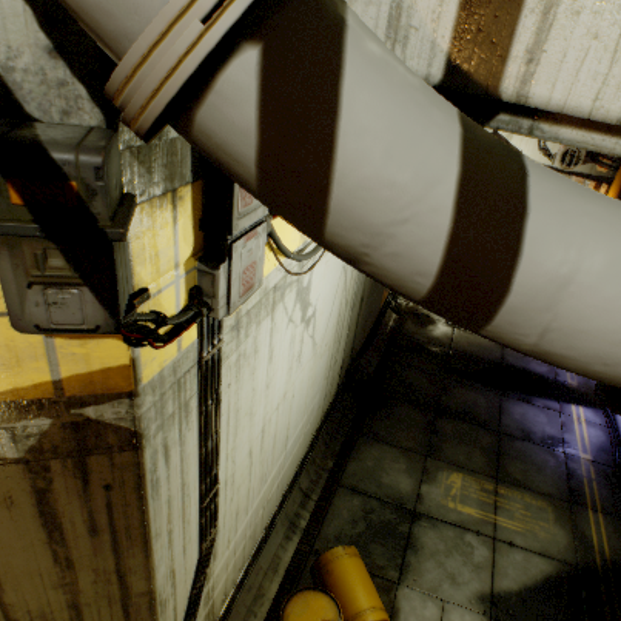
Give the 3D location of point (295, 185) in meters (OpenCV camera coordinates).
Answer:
(-0.03, -0.29, 1.19)

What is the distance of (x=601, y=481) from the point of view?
9.92m

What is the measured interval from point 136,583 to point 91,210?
10.5 feet

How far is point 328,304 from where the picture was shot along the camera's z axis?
7208 mm

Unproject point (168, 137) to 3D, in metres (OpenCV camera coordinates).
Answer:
(-0.70, -0.86, 2.62)

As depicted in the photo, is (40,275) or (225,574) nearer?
(40,275)

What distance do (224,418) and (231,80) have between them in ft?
12.2

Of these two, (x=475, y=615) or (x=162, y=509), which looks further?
(x=475, y=615)

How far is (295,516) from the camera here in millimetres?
8422

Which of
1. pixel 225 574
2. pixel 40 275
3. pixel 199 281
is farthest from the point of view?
pixel 225 574

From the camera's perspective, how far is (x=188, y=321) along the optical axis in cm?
322

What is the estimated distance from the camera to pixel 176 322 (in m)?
3.06

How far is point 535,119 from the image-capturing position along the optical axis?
1.64 metres

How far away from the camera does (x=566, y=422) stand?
11494 millimetres

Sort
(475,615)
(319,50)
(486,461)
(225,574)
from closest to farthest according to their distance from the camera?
(319,50) → (225,574) → (475,615) → (486,461)

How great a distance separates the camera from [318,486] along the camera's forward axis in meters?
9.11

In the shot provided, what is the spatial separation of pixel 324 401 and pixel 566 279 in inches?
320

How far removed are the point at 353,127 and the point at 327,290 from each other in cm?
577

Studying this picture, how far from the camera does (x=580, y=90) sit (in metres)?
1.48

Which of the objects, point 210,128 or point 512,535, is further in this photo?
point 512,535

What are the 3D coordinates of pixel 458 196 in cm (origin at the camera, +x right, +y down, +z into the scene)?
(35, -27, 115)

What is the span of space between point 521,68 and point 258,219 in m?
2.20

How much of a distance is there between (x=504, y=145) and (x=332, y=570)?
7064 mm
